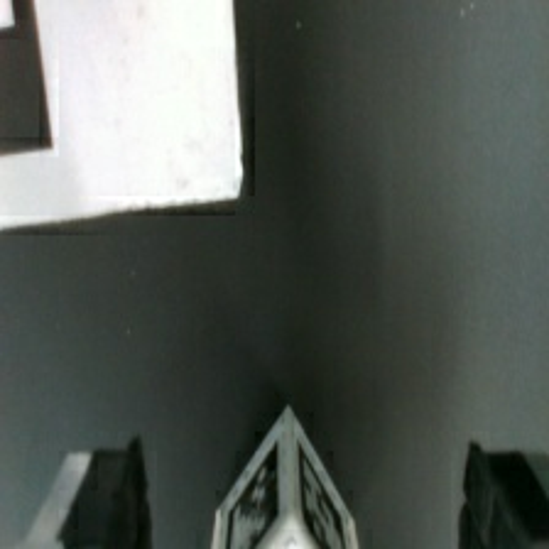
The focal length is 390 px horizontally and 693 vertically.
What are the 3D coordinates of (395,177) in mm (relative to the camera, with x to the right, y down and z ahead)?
(32, -14, 106)

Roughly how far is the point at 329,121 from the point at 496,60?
4.4cm

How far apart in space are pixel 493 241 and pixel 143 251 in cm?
9.8

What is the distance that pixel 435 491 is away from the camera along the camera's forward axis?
0.394 ft

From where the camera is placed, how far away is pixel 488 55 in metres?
0.101

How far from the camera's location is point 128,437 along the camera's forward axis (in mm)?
117

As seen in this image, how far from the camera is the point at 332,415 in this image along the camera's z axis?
116 millimetres

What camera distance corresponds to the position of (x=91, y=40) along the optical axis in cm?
10.0

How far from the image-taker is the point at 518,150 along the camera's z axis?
0.104m

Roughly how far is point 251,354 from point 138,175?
0.042 metres

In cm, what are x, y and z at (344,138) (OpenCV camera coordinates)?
(1.8, -2.0, 10.4)

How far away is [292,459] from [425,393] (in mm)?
42

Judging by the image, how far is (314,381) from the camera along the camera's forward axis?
11.5 cm

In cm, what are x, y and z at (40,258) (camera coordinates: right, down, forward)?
(-6.6, -0.2, 10.8)

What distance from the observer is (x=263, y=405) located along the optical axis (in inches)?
4.55

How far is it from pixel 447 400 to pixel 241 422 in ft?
0.202

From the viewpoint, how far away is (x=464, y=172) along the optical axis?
0.105 metres

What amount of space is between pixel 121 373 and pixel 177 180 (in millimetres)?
37
